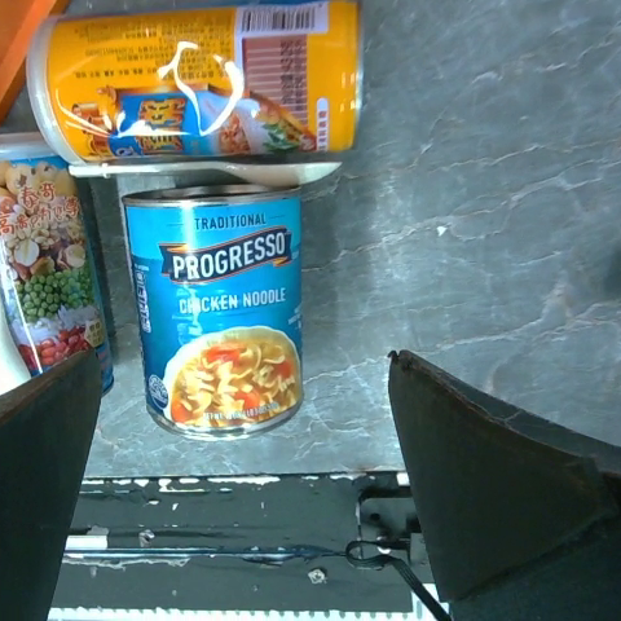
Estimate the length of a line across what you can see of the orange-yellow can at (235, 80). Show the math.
Physical size ≈ 14.0 cm
Edges: (30, 90), (360, 74)
Size in pixels = sqrt((360 - 30)^2 + (90 - 74)^2) = 330 px
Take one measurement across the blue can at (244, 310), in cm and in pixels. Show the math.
Physical size ≈ 7.6 cm
Edges: (139, 317), (301, 307)
Size in pixels = sqrt((301 - 139)^2 + (317 - 307)^2) = 162 px
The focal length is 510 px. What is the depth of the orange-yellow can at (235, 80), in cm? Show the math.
Distance = focal length * physical size / size in pixels = 510 * 14.0 / 330 = 21.6 cm
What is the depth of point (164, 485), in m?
0.348
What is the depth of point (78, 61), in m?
0.212
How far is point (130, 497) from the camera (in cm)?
35.6
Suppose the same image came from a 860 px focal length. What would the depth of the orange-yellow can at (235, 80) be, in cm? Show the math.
Distance = focal length * physical size / size in pixels = 860 * 14.0 / 330 = 36.5 cm
